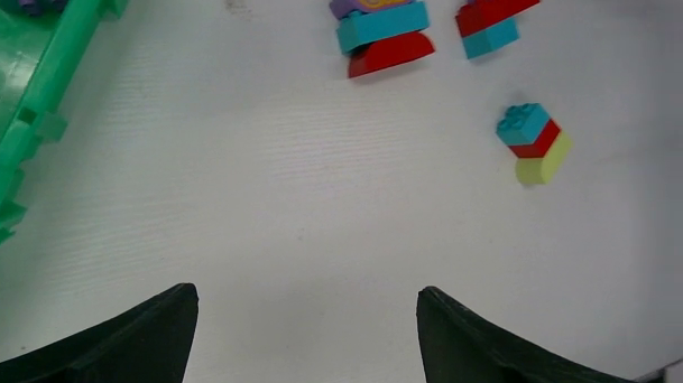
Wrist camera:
Using top-left origin pixel coordinates, which of the yellow-green brick at pixel <537, 170> or the cyan-blue brick at pixel <360, 29> has the maximum vertical coordinate?

The yellow-green brick.

If you crop this photo a little at a time from the bottom edge, which of the yellow-green brick at pixel <537, 170> or the cyan-blue brick at pixel <360, 29> gets cut off first?

The yellow-green brick.

If I tell you to grab whichever is farther right in the image, which do you take, the yellow-green brick at pixel <537, 170> or the cyan-blue brick at pixel <360, 29>?

The yellow-green brick.

